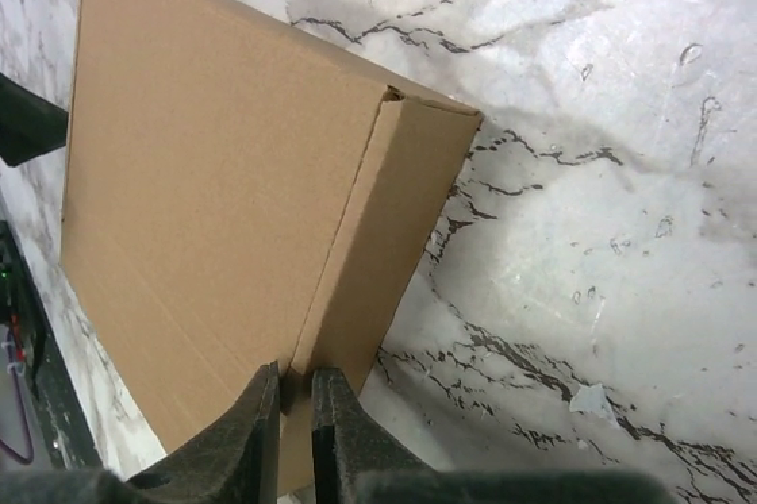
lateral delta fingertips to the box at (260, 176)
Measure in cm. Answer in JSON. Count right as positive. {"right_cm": -1.1}
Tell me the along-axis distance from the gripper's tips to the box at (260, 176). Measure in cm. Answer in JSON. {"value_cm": 4.0}
